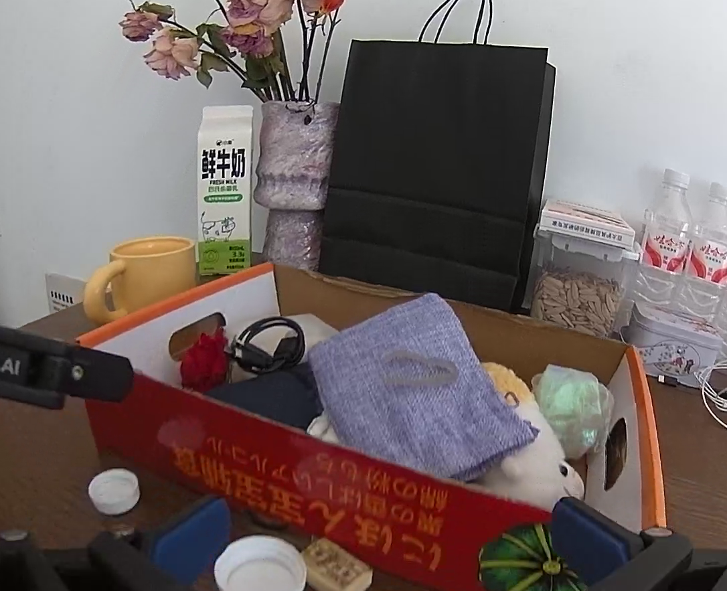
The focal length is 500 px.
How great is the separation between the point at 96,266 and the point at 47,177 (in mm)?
332

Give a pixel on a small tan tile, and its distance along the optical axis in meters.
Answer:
[338, 571], 0.201 meters

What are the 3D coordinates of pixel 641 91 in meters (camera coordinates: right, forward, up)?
(0.340, 0.524, 0.275)

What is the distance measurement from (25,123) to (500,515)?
1.542 m

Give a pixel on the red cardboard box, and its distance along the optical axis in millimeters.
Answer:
(325, 502), 212 millimeters

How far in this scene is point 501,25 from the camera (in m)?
0.585

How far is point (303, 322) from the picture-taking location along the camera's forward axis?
1.332 feet

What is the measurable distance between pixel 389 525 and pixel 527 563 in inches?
2.45

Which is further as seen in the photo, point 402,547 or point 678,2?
point 678,2

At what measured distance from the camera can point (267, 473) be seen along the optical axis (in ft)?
0.727

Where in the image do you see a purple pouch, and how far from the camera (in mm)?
(412, 382), 277 mm

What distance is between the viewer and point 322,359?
0.315 meters

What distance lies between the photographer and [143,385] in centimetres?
24.3

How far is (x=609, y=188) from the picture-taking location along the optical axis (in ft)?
1.879

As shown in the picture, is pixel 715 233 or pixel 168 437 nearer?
pixel 168 437

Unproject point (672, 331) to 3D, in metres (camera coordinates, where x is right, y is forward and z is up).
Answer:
(0.325, 0.454, -0.026)

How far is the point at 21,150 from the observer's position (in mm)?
1175

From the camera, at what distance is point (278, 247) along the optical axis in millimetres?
693

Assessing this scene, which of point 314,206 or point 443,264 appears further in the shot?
point 314,206

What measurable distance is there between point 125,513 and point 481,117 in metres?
0.505
